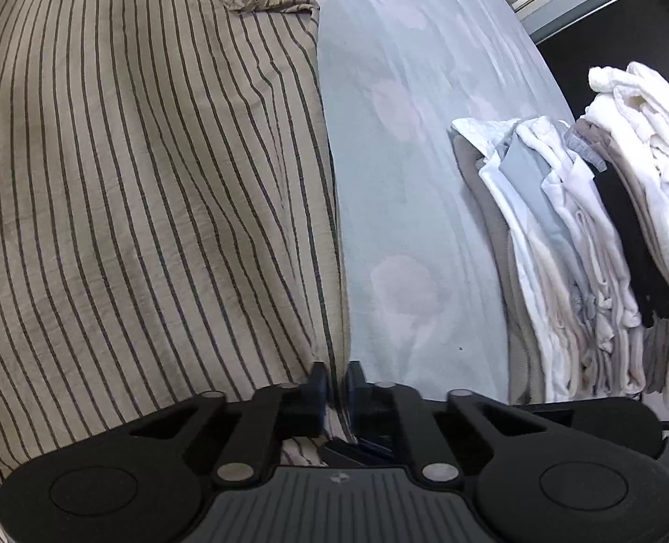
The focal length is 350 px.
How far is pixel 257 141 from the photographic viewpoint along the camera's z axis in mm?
206

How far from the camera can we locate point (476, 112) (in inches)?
13.41

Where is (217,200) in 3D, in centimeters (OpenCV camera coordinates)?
(-6.5, -4.0, 18.7)

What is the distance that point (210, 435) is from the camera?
74 millimetres

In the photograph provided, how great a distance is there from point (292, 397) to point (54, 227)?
15.4 cm

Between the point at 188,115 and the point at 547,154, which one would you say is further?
the point at 547,154

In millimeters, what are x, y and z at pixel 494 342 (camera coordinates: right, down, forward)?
(141, 61, 282)

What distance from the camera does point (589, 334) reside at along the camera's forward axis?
23.6 cm

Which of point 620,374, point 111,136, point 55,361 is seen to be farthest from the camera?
point 620,374

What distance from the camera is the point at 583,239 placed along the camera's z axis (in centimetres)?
22.1

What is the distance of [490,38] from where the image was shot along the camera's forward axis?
421mm

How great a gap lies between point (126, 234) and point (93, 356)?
2.56 inches

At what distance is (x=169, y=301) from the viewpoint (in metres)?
0.165

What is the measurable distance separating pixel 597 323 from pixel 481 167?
16.2 centimetres

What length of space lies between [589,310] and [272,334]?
245 mm

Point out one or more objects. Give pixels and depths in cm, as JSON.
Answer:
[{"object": "bed sheet", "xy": [403, 218], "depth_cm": 25.5}]

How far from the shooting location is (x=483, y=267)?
291mm

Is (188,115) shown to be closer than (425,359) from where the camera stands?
Yes
